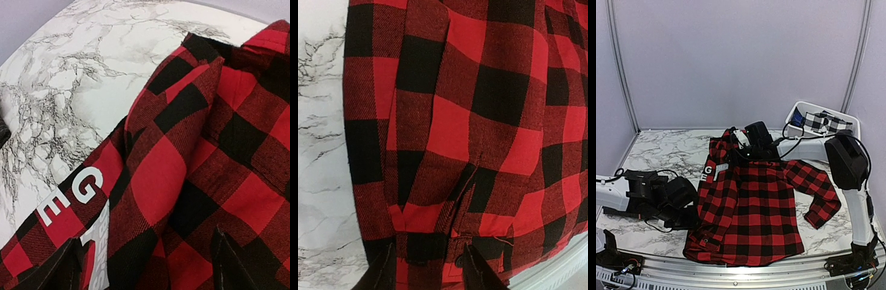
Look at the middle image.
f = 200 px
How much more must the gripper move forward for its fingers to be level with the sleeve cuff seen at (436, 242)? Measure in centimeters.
~3.1 centimeters
